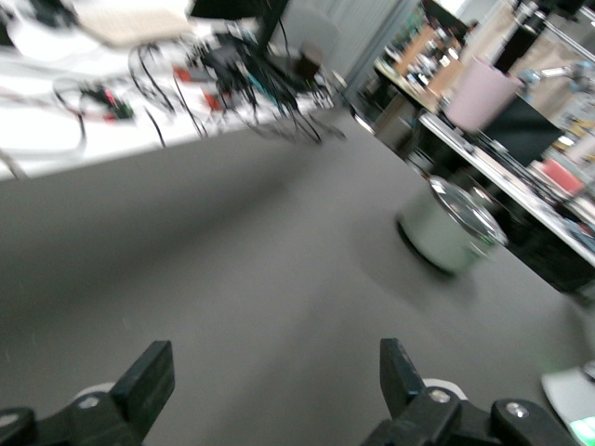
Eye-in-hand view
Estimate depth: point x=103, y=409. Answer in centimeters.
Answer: I'd say 10.3 cm.
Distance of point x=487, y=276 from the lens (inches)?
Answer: Approximately 42.1 in.
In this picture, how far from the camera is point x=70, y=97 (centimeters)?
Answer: Point x=70, y=97 sits about 62.8 cm away.
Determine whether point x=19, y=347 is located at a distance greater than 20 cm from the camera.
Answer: Yes.
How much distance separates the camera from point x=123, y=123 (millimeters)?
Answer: I'd say 657 mm.
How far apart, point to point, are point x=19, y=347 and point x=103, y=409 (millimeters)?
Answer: It's about 326 mm.
